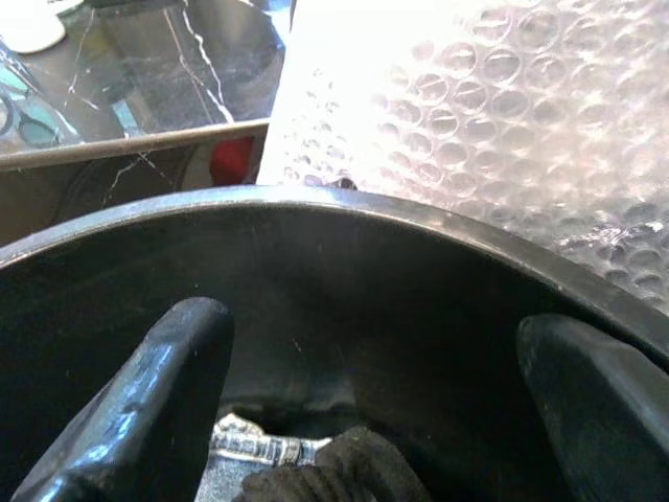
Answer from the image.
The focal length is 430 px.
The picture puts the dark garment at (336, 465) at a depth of 8 inches.
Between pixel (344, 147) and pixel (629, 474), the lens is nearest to pixel (629, 474).
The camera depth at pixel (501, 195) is 5 inches.
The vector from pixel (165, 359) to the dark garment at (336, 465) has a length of 7 inches.
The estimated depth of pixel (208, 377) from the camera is 3 inches.
